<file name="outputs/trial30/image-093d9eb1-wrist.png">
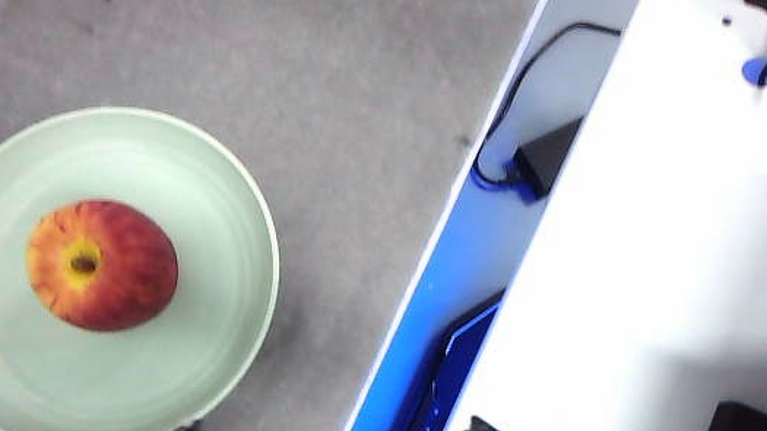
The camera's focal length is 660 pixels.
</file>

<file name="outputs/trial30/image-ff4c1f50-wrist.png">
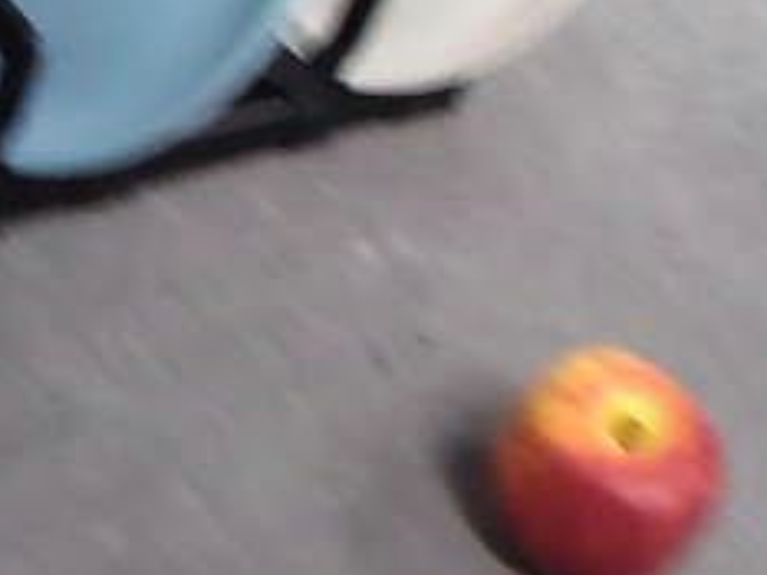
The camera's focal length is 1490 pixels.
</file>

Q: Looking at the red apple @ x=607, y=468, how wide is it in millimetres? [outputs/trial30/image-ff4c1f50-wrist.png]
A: 71 millimetres
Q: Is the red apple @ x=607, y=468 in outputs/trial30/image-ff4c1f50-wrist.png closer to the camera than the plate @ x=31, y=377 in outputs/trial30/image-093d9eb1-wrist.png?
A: no
